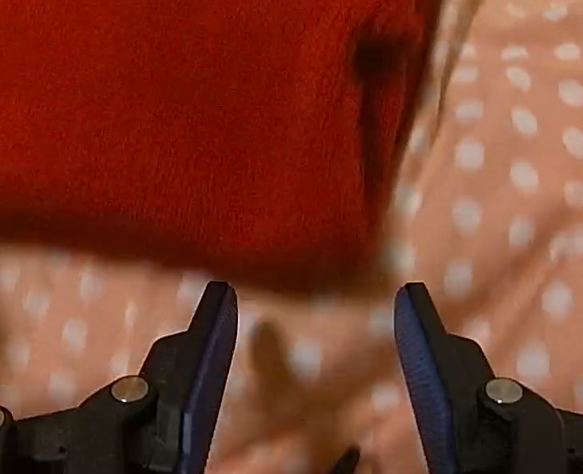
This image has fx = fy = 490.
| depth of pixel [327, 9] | 0.13 metres |
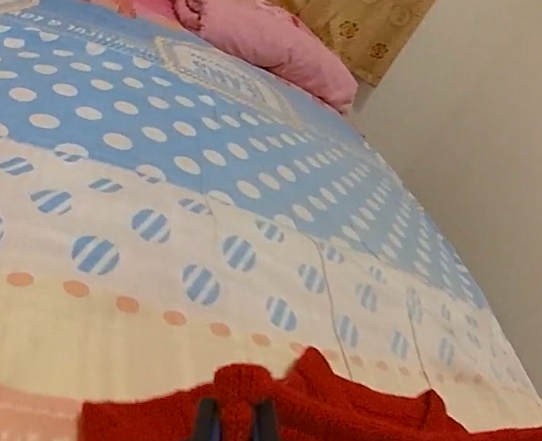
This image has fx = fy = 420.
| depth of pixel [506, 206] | 1.54 metres |
